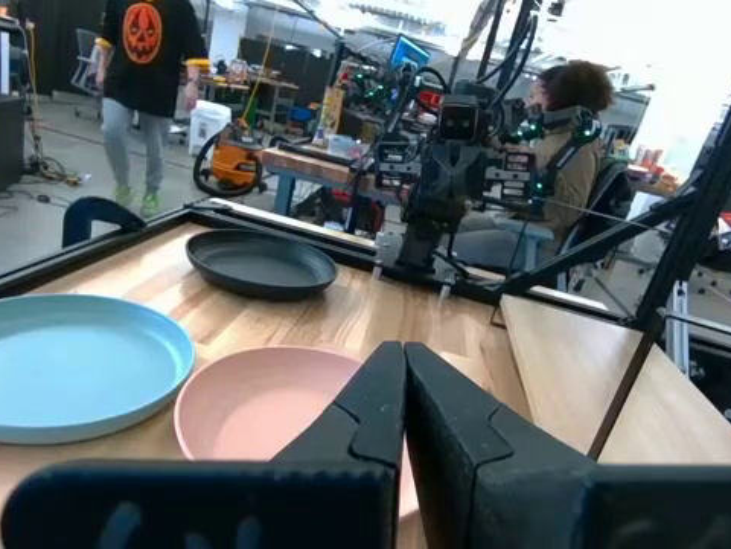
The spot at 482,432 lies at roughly 2.6 inches from the camera.
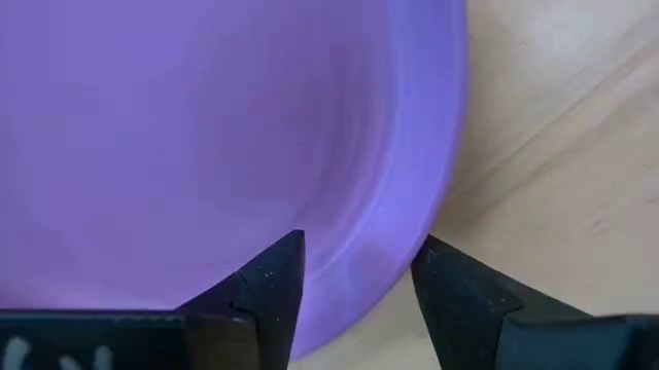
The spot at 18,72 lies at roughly 4.7 inches from the camera.
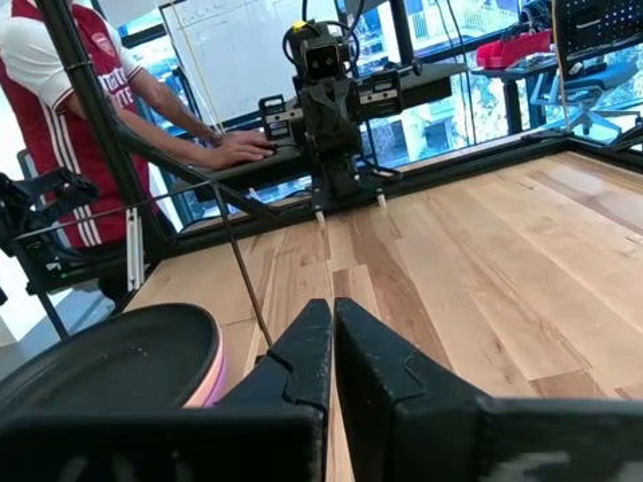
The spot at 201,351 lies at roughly 12.4 inches from the camera.
